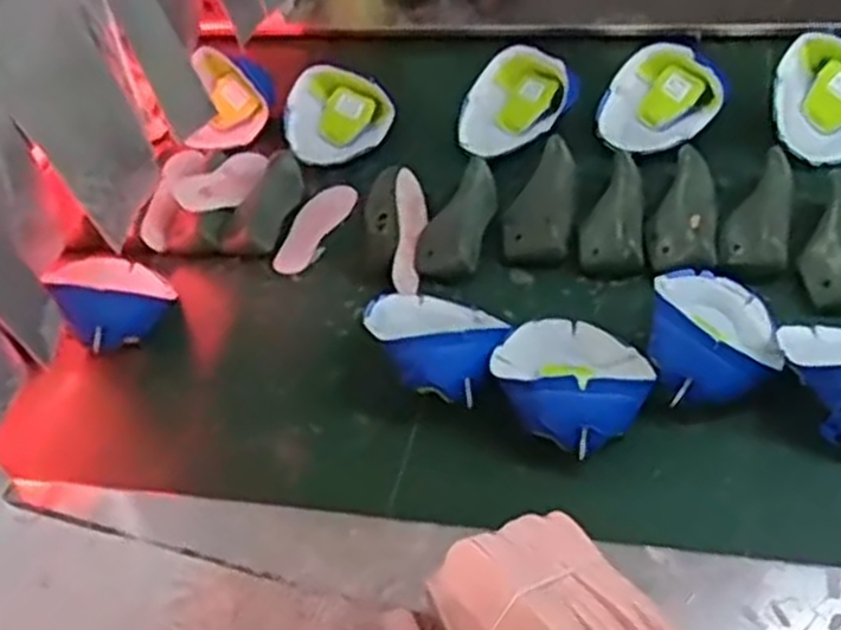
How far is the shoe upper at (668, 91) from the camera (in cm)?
111.2
